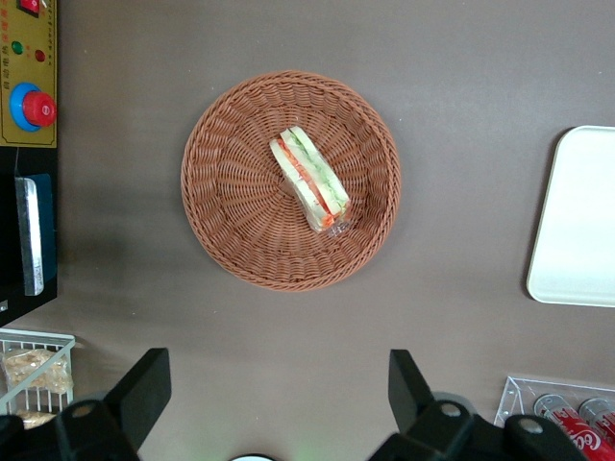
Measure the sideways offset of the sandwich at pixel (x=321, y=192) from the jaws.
Right 2.7 centimetres.
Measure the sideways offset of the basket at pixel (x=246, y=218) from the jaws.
Left 8.0 centimetres.
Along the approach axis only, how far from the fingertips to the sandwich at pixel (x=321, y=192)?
29.1 centimetres.
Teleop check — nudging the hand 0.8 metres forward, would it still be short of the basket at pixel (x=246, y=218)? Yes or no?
No.
